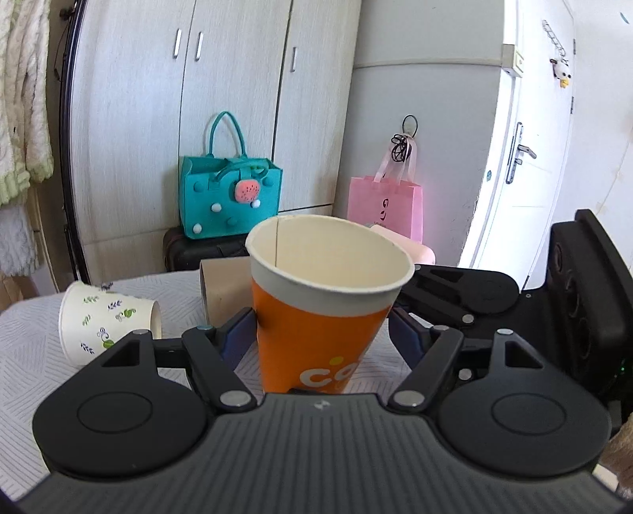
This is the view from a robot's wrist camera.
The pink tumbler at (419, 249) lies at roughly 38.6cm from the camera.
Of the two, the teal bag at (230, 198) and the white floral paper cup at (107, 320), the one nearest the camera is the white floral paper cup.
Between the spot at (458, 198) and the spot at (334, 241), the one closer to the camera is the spot at (334, 241).
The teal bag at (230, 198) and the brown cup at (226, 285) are 59.3cm apart.
